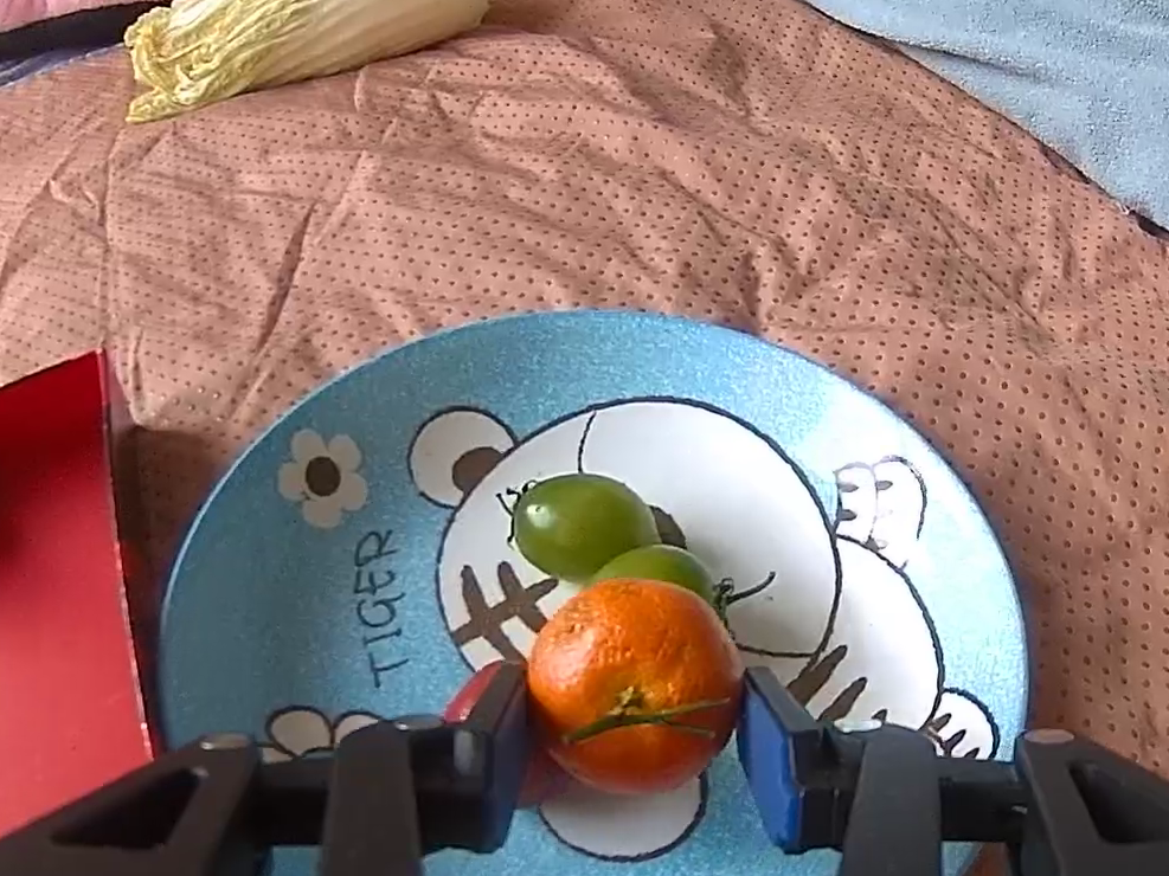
To slide the blue plate at 348,569 to the horizontal centre of the photo, which way should it move, left or right?
right
Would it be wrong to say the part of the blue plate at 348,569 is in the right half of the picture?
yes
